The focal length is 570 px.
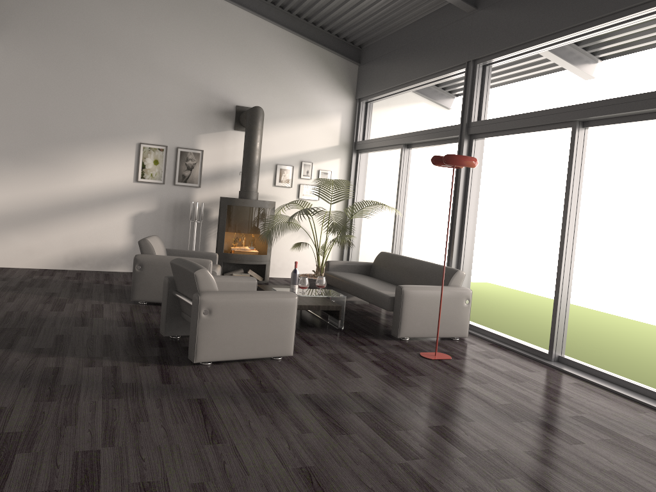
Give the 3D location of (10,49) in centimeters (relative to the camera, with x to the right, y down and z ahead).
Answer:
(-430, -237, 770)

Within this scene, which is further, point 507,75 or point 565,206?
point 507,75

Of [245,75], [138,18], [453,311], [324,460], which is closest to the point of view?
[324,460]

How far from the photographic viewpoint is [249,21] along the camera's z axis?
29.0ft

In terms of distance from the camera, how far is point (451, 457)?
9.81 feet

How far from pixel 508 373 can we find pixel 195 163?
225 inches

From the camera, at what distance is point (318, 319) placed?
6.21m

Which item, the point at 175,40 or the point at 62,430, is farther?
the point at 175,40

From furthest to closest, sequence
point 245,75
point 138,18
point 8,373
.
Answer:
1. point 245,75
2. point 138,18
3. point 8,373

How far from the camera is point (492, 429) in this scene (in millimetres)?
3441

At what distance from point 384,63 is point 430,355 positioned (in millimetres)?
5101

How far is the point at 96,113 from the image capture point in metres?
8.14

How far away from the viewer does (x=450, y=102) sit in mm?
10249

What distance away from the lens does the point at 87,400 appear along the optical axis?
10.9 ft

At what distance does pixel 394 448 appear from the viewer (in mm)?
3038

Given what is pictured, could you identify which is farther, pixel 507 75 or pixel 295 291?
pixel 507 75

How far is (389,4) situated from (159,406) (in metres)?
6.19

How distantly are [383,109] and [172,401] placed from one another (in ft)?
24.0

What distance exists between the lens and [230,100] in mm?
8824

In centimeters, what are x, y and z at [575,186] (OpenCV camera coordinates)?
(225, -34, 516)

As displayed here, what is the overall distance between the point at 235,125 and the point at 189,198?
4.39ft

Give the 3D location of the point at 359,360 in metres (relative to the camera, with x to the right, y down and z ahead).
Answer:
(0.26, 1.13, 4.73)

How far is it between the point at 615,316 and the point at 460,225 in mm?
3455
